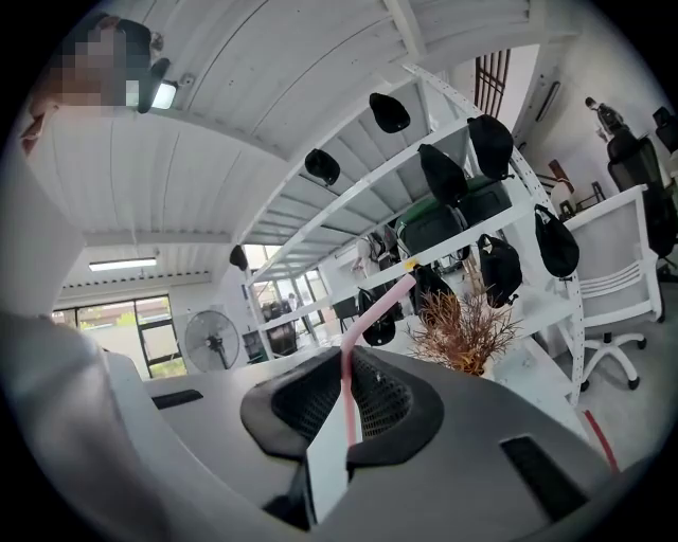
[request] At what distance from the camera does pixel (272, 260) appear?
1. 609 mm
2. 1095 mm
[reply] 2
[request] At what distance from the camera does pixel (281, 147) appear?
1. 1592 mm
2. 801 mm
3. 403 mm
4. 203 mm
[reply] 1
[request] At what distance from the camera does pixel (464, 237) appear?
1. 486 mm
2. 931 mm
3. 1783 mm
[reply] 1
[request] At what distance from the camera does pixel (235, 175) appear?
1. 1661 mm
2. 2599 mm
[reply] 1
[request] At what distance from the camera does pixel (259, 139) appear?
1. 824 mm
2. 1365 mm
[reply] 2
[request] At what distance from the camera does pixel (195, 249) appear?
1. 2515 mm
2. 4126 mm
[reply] 1
